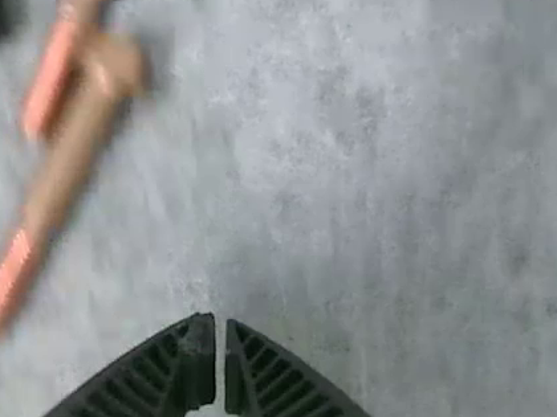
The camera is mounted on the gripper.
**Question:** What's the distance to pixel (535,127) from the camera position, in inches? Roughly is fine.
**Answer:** 6

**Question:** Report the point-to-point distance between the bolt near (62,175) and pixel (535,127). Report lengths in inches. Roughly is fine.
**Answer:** 4

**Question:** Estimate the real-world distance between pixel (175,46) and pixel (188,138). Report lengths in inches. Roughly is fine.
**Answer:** 1

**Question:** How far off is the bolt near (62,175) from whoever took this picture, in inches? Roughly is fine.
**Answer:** 6

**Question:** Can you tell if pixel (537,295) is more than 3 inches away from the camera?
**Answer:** Yes.

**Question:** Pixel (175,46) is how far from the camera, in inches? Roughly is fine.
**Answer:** 6

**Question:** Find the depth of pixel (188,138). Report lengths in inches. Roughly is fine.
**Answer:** 6

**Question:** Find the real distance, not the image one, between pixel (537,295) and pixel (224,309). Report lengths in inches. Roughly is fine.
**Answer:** 3

